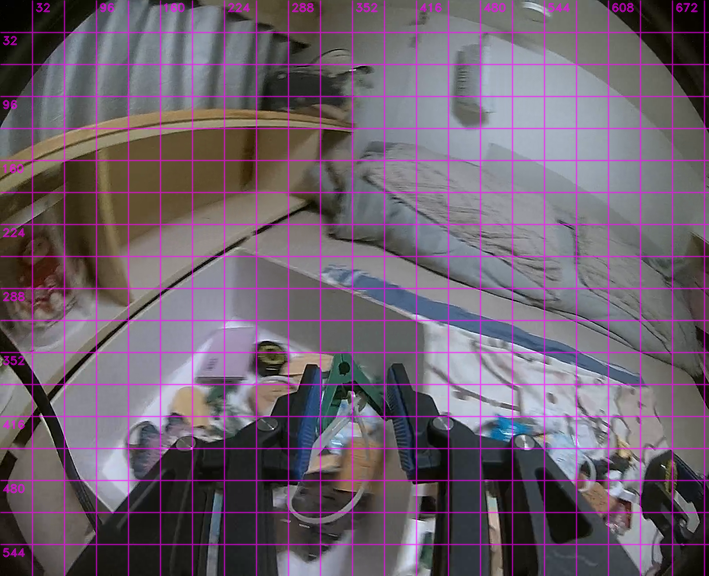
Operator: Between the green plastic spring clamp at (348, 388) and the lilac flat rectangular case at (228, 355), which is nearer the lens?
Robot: the green plastic spring clamp
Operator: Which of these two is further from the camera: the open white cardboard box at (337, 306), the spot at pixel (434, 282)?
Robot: the spot at pixel (434, 282)
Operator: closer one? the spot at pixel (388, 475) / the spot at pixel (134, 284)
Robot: the spot at pixel (388, 475)
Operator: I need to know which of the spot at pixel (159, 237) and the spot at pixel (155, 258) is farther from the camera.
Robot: the spot at pixel (159, 237)
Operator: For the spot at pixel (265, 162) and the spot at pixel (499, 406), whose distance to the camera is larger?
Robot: the spot at pixel (265, 162)
